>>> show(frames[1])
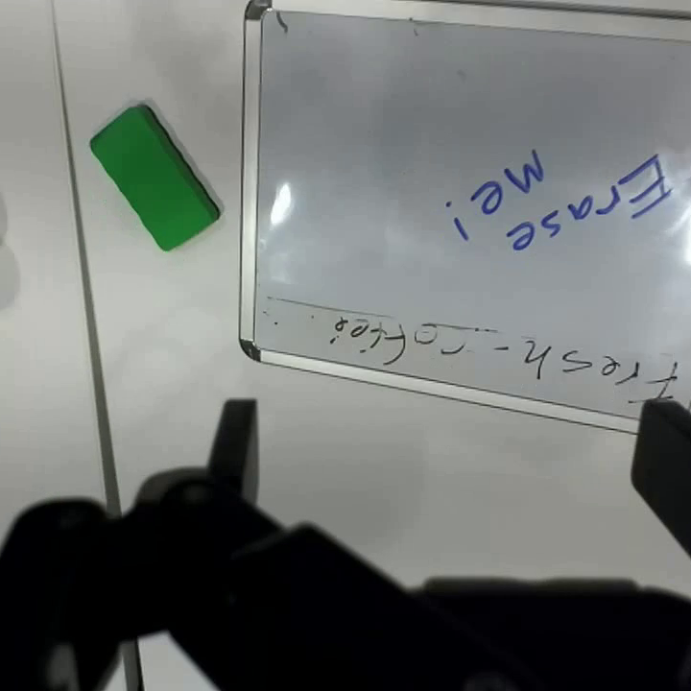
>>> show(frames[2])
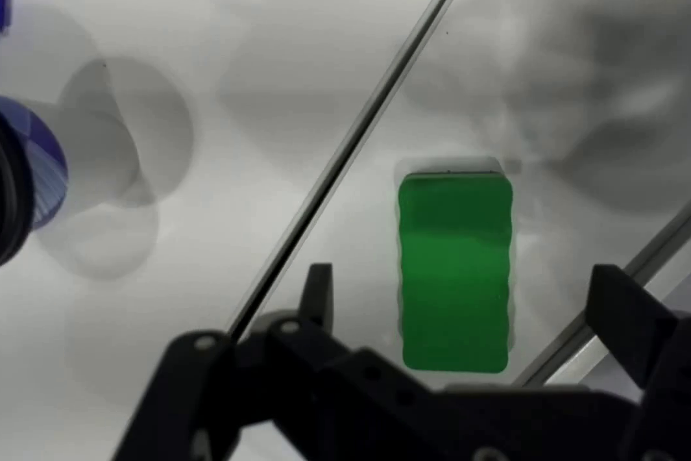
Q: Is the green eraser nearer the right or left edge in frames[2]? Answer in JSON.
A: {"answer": "right"}
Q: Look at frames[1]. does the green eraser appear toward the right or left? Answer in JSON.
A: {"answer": "left"}
